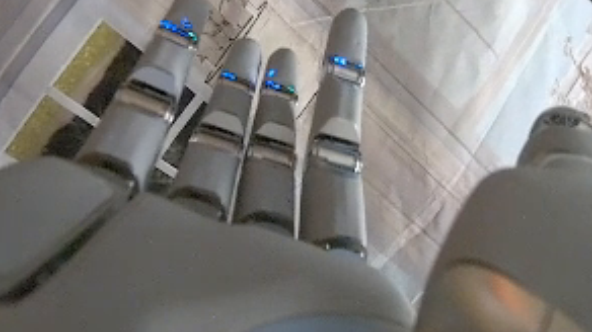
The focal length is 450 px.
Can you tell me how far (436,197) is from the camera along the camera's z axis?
569mm

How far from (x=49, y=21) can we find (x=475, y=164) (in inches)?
20.14

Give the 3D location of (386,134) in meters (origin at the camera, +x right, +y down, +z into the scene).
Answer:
(0.112, -0.037, 0.546)

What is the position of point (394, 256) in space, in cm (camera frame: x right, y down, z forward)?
(13.0, 10.6, 59.3)

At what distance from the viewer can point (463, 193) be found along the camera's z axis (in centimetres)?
57.5

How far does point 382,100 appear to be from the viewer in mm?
535

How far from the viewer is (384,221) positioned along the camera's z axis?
1.897 feet

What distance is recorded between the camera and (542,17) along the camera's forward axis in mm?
533

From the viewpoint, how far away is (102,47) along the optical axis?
1.590 feet

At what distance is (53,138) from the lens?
19.58 inches

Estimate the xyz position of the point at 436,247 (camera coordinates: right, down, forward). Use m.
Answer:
(0.186, 0.097, 0.589)

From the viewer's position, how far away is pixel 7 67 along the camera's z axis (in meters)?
0.47

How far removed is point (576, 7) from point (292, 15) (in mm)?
378

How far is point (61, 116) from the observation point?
1.617 ft
